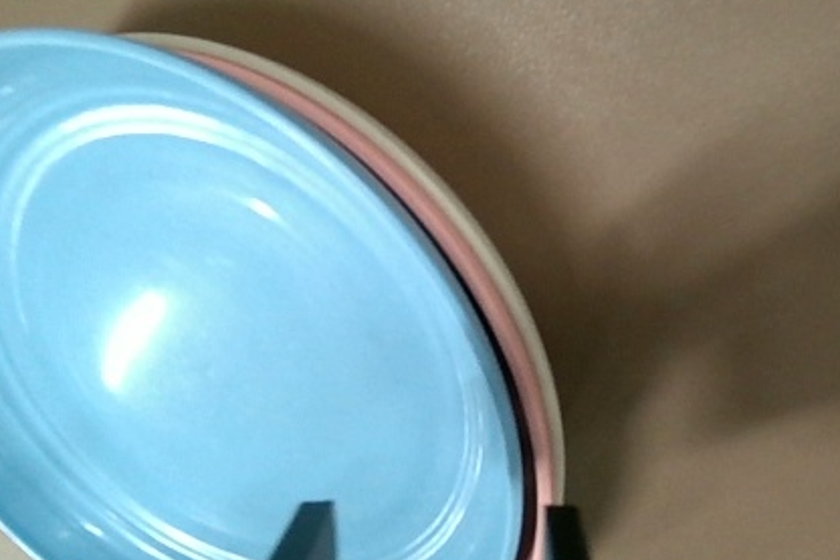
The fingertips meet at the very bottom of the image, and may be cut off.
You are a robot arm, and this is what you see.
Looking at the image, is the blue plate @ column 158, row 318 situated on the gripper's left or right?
Left, I think.
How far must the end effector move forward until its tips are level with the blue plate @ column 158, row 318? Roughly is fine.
Estimated 2in.
